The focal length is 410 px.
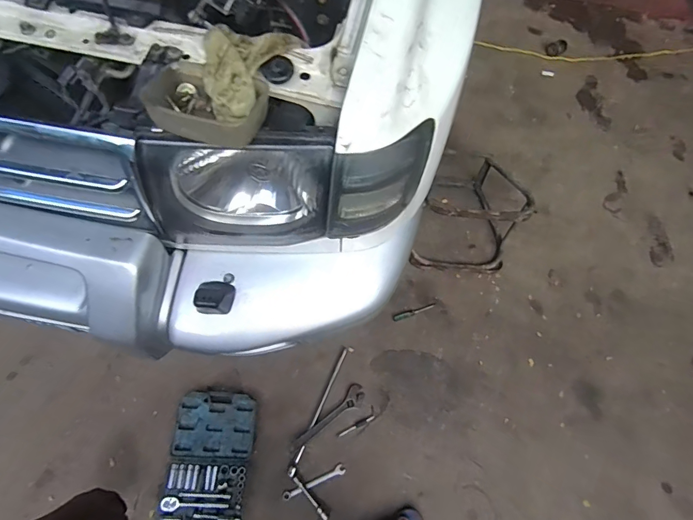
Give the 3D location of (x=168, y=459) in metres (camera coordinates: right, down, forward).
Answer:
(-0.513, 0.575, 1.181)

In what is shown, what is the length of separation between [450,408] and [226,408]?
2.292ft

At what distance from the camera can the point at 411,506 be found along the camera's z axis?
3.892 ft

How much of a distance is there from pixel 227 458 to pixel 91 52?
1.06m

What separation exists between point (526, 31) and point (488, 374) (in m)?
1.68

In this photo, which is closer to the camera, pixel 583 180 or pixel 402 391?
pixel 402 391

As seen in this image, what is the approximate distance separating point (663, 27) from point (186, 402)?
2.75 metres

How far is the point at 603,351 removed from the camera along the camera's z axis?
4.571ft

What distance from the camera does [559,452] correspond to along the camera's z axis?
1285 mm

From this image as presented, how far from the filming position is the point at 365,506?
1178 mm

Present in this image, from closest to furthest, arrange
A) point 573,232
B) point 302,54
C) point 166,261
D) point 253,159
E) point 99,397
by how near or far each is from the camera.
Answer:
point 302,54 → point 253,159 → point 166,261 → point 99,397 → point 573,232

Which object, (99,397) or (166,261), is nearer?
(166,261)

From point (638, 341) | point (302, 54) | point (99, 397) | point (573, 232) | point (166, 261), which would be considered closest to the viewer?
point (302, 54)

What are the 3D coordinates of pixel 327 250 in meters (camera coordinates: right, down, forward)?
(-0.033, -0.017, 0.733)

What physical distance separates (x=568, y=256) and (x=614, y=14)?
1.44 m

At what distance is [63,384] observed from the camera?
1228mm

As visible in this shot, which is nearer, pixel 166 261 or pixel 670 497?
pixel 166 261

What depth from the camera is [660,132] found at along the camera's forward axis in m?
1.79

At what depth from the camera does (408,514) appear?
1.17 meters

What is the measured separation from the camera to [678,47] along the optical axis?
1998 mm

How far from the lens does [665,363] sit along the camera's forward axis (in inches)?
56.16

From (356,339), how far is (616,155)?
54.70 inches

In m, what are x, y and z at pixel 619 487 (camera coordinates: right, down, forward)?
(0.826, 0.687, 1.239)
